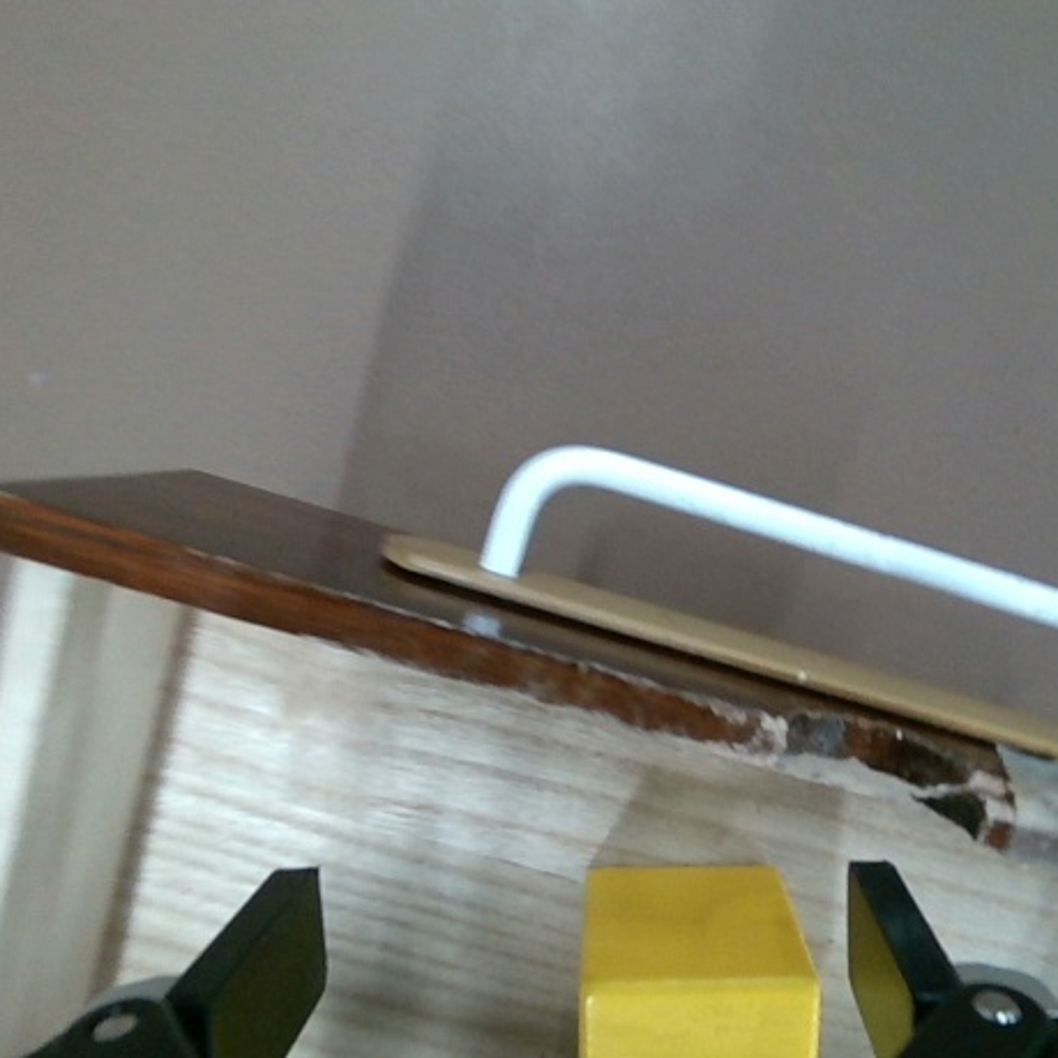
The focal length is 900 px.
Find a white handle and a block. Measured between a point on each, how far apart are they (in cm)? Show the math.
White handle: pixel (872, 552), depth ~ 18.8 cm
Block: pixel (697, 985), depth ~ 18.2 cm
Offset in the image plane ~ 9.6 cm
Depth offset = 18.8 - 18.2 = 0.6 cm
Distance = sqrt(offset in the image plane**2 + depth offset**2) = sqrt(9.6**2 + 0.6**2) = 9.6 cm
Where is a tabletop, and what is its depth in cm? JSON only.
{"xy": [826, 252], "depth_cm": 31.3}
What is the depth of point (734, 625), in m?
0.341
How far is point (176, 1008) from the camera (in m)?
0.112
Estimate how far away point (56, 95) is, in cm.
29.7
